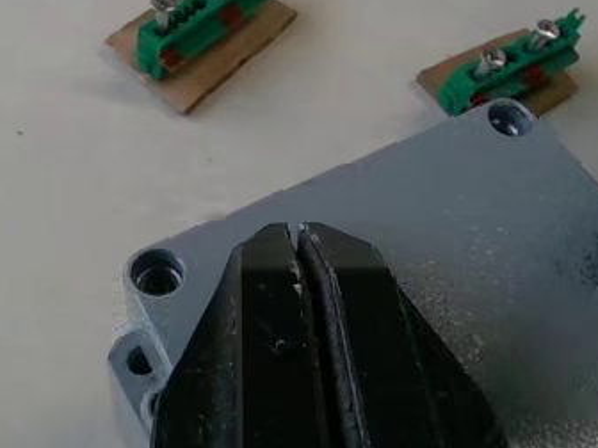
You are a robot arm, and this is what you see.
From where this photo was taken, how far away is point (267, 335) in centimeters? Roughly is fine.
7 cm.

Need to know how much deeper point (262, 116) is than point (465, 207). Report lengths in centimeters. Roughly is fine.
7 cm.

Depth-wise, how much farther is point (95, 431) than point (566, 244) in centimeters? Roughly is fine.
2 cm.

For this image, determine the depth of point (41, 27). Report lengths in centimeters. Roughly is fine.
18 cm.

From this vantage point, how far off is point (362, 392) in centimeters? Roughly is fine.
6 cm.

